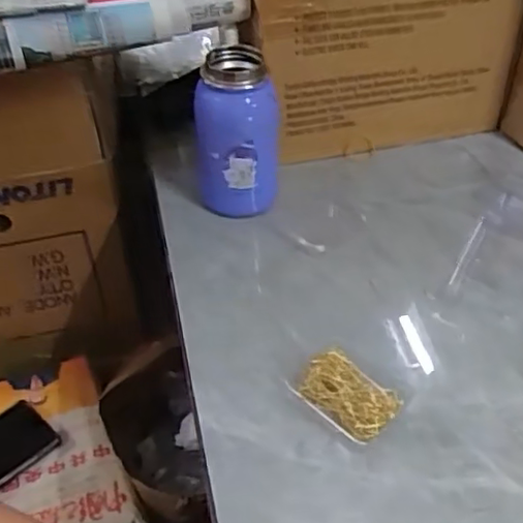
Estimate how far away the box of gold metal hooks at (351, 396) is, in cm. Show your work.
Edges: (307, 363), (386, 426)
True span ≈ 7.1 cm
Span in the image = √((386 - 307)² + (426 - 363)²) = 101 px
Focal length ≈ 640 px
Distance from the camera = focal length · true span / span in the image = 640 · 7.1 / 101 = 45.0 cm
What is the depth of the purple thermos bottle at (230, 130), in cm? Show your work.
Edges: (236, 44), (236, 217)
True span ≈ 15.7 cm
Span in the image = 217 - 44 = 173 px
Distance from the camera = focal length · true span / span in the image = 640 · 15.7 / 173 = 58.1 cm
